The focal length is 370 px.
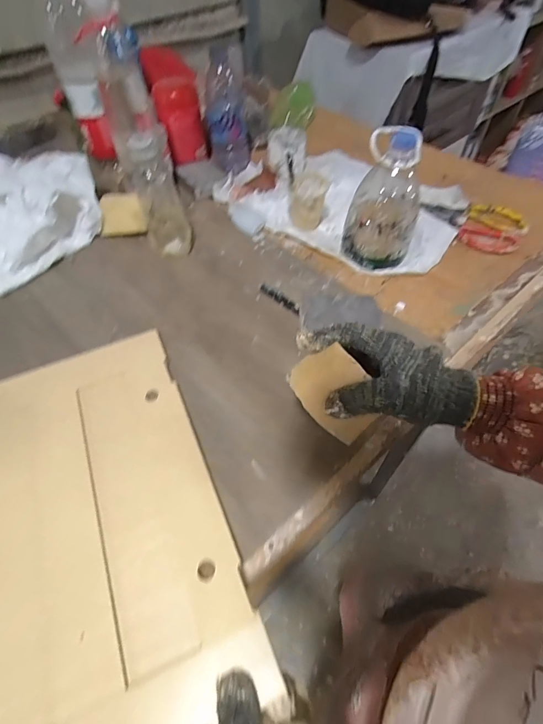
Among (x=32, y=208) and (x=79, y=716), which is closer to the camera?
(x=79, y=716)

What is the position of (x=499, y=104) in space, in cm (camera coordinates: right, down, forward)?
(112.6, -127.6, 183.0)

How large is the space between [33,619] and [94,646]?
0.183 feet

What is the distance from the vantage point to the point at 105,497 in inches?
13.80

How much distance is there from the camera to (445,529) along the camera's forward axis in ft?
3.60

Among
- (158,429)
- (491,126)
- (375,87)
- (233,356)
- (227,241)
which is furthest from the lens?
(491,126)

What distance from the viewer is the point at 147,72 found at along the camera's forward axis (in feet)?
2.91

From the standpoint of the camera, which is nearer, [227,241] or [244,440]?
[244,440]

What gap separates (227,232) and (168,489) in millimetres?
433

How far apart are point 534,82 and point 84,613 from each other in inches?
112.55

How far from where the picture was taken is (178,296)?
0.52m

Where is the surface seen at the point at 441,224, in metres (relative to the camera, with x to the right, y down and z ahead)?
(0.272, -0.219, 0.591)

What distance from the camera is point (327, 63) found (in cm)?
117.2

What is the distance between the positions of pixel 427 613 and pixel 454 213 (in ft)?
1.88

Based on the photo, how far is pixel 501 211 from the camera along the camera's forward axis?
2.015 feet

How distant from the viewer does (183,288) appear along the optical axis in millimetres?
534

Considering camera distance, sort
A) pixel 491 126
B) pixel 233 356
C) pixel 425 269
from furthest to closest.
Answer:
pixel 491 126 → pixel 425 269 → pixel 233 356

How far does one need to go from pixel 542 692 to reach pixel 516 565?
3.554ft

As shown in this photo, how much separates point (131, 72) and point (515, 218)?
62.7 centimetres

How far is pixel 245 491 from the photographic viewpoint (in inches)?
14.32

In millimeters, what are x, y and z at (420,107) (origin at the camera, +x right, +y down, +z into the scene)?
(513, -873, 1271)

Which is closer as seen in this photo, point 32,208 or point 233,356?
point 233,356

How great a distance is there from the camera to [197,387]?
434 mm
